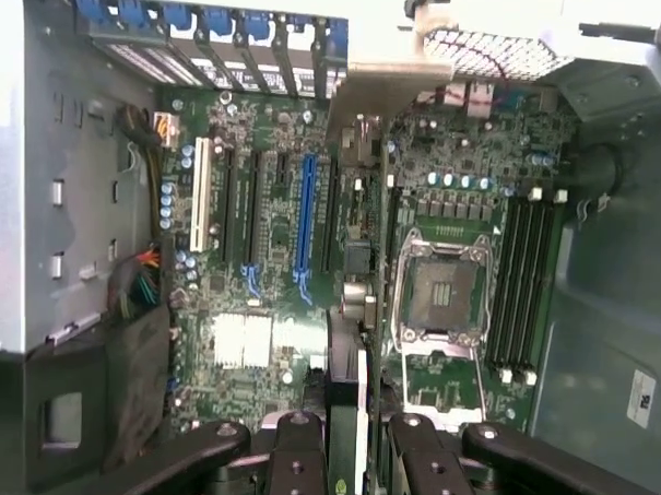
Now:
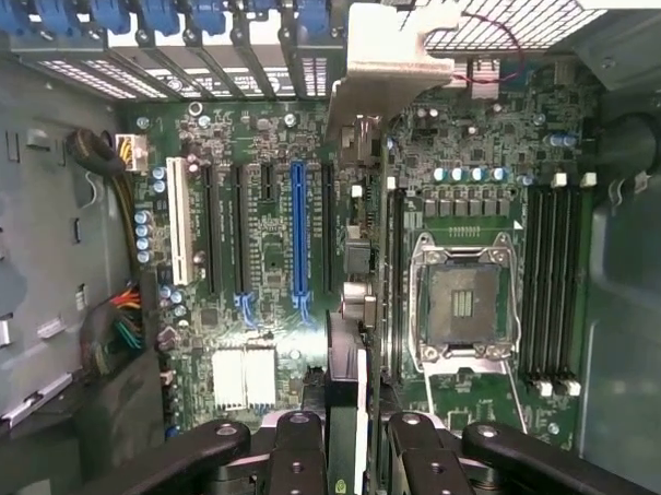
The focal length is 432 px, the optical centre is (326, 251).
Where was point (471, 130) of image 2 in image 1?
[464, 143]
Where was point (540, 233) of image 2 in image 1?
[515, 239]
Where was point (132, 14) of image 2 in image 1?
[193, 15]
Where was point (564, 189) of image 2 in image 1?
[539, 203]
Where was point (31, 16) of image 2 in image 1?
[110, 8]
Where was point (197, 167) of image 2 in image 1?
[221, 149]
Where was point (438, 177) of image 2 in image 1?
[431, 181]
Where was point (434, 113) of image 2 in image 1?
[433, 124]
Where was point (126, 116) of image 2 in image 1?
[162, 97]
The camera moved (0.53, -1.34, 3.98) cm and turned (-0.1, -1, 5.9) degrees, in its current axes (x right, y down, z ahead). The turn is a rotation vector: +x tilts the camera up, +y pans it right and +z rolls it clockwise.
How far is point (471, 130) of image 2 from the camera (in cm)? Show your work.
Match in image 1: (464, 143)
Lens distortion: small
With the camera's turn undone = (464, 143) rotated by (0.1, 1, -5.9) degrees = (460, 128)
Shift in x = 460 - 471 = -11 px
Pixels from centre = 460 - 326 = 134 px
Depth = (focal length * move right - pixels from centre * move ahead) / shift = (432 * 0.53 - 134 * 3.98) / (-11) = (228.96 - 533.32) / (-11) = -304.36 / (-11) = 27.7 cm
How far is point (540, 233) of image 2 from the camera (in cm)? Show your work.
Match in image 1: (515, 239)
Lens distortion: small
With the camera's turn undone = (515, 239) rotated by (0.1, 1, -5.9) degrees = (522, 218)
Shift in x = 522 - 540 = -18 px
Pixels from centre = 522 - 326 = 196 px
Depth = (focal length * move right - pixels from centre * move ahead) / shift = (432 * 0.53 - 196 * 3.98) / (-18) = (228.96 - 780.08) / (-18) = -551.12 / (-18) = 30.6 cm
